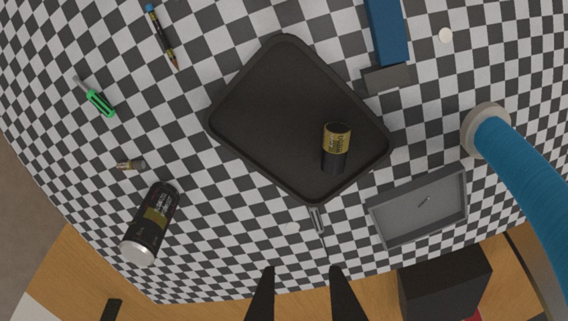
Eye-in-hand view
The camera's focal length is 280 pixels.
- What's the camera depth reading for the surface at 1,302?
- 735 mm
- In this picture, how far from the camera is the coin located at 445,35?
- 282 mm
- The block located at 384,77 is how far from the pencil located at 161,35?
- 265 mm
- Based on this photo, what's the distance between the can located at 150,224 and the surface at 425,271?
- 1485 mm
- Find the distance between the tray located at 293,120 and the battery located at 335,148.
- 65 mm
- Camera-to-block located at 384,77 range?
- 299 mm
